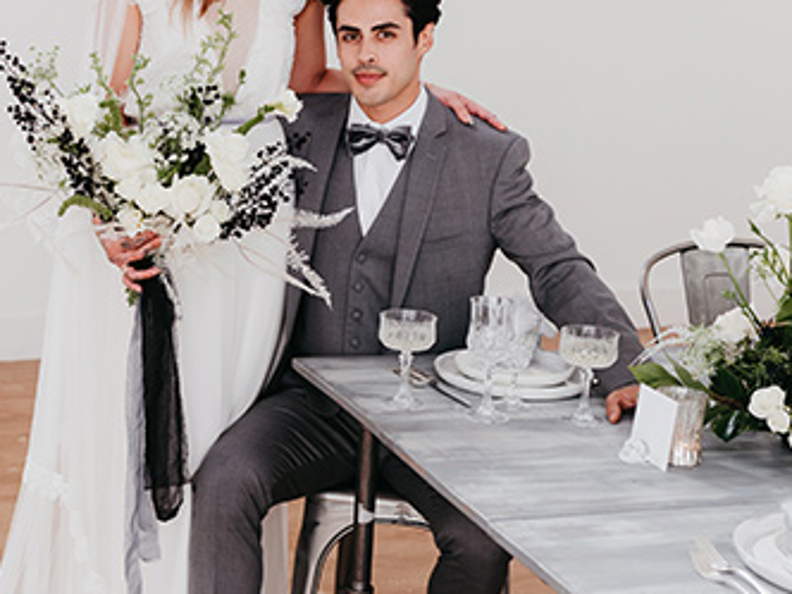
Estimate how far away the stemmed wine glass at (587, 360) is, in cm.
234.8
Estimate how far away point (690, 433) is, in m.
2.146
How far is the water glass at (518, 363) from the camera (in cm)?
240.6
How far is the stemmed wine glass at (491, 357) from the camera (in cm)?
241.2
